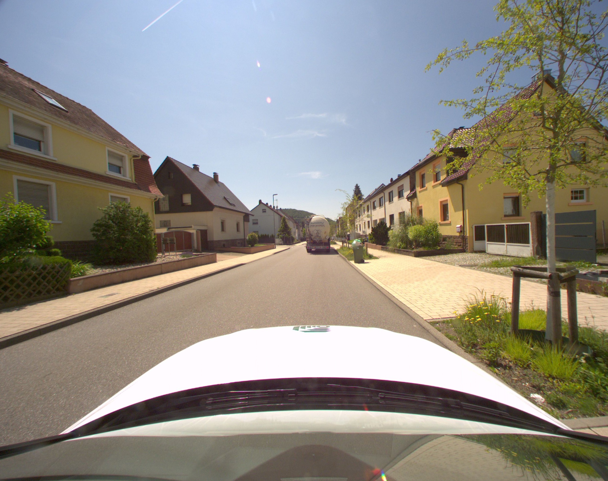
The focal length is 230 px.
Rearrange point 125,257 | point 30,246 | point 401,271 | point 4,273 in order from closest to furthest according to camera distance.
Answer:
point 4,273
point 30,246
point 401,271
point 125,257

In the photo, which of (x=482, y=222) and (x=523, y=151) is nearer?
(x=523, y=151)

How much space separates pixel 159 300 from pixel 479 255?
13806 millimetres

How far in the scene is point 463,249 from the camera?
45.1 ft

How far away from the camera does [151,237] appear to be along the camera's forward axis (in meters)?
11.4

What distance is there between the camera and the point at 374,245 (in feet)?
78.9

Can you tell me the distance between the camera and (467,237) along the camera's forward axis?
13486mm

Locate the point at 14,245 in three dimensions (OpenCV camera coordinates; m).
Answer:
(-7.22, 0.14, 5.60)

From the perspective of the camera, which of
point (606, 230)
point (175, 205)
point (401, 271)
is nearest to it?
point (401, 271)

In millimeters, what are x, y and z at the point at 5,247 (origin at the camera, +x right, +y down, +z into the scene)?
(-7317, 200, 5505)

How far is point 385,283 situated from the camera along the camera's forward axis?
7.34 meters

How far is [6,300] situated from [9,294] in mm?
162

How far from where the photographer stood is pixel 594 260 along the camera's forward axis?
7.50 meters

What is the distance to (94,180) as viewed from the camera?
35.7 feet

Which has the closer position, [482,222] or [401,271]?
[401,271]

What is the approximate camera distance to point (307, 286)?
24.1 ft

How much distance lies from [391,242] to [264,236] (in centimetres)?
3259

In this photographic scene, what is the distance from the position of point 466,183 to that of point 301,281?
11838 millimetres

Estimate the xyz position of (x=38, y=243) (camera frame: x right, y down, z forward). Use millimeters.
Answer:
(-7068, 117, 5962)

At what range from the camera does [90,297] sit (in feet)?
19.6

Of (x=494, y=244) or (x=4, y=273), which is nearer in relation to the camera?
(x=4, y=273)

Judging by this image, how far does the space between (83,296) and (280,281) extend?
17.9ft

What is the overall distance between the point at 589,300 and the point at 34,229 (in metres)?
12.7
